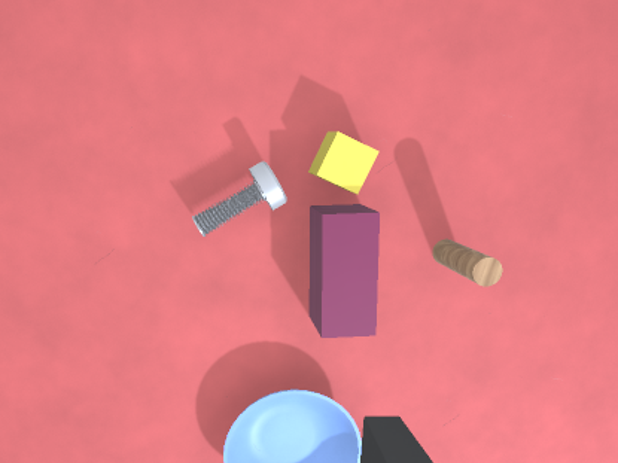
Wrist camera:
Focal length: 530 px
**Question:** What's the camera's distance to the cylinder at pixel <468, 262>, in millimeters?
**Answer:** 420 mm

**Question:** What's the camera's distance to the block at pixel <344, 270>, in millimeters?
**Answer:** 413 mm

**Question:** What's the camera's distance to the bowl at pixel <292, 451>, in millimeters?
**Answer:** 485 mm

